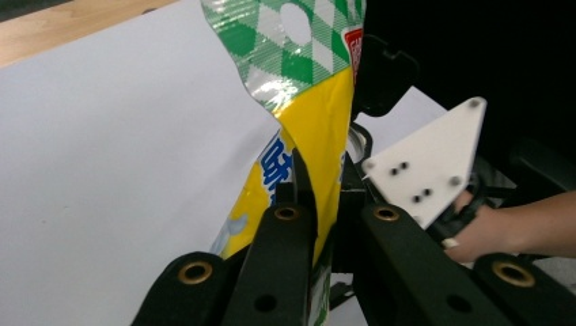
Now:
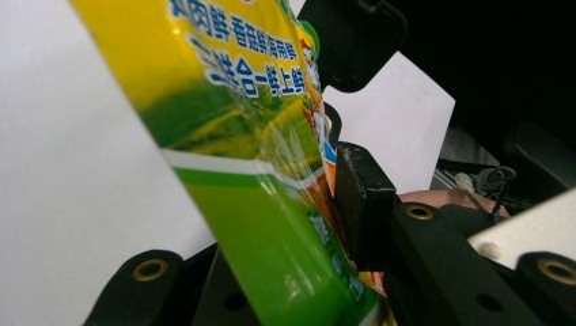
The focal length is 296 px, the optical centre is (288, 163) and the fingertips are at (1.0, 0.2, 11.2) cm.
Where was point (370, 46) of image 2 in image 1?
[391, 83]
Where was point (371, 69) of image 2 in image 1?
[393, 100]
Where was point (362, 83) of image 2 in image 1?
[386, 110]
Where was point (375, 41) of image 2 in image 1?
[395, 78]
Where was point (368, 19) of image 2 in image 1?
[391, 63]
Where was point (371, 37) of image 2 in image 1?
[393, 76]
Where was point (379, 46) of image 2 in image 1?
[398, 83]
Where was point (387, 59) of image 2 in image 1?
[405, 91]
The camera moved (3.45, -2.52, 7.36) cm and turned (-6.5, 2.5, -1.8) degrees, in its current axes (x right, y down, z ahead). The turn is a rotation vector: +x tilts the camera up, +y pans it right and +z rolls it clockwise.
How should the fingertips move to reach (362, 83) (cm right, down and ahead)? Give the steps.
Same point in image 1: (386, 110)
Lens distortion: small, but the parallax is too slight for a reliable depth
Estimated depth: about 23.7 cm
Right of the camera = (x - centre x) * depth / focal length = (362 - 288) * 23.7 / 296 = 5.9 cm
Down from the camera = (y - centre y) * depth / focal length = (83 - 163) * 23.7 / 296 = -6.4 cm
From the fingertips = (right, down, depth) - fingertips = (5.9, -6.4, 23.7) - (1.0, 0.2, 11.2) = (4.9, -6.6, 12.5) cm
Between the fingers? no
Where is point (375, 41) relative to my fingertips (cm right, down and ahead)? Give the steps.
Same point in image 1: (395, 78)
Lens distortion: small
With the camera's turn undone = (395, 78) rotated by (6.5, -2.5, 1.8) degrees = (388, 45)
Disparity in x = 388 - 375 = 13 px
Pixels from centre = 388 - 288 = 100 px
Depth = (focal length * move right - pixels from centre * move ahead) / disparity = (296 * 3.45 - 100 * 7.36) / 13 = (1021.2 - 736) / 13 = 285.2 / 13 = 21.9 cm
Right of the camera = (x - centre x) * depth / focal length = (375 - 288) * 21.9 / 296 = 6.4 cm
Down from the camera = (y - centre y) * depth / focal length = (41 - 163) * 21.9 / 296 = -9.0 cm
From the fingertips = (right, down, depth) - fingertips = (6.4, -9.0, 21.9) - (1.0, 0.2, 11.2) = (5.4, -9.2, 10.7) cm
Between the fingers? no
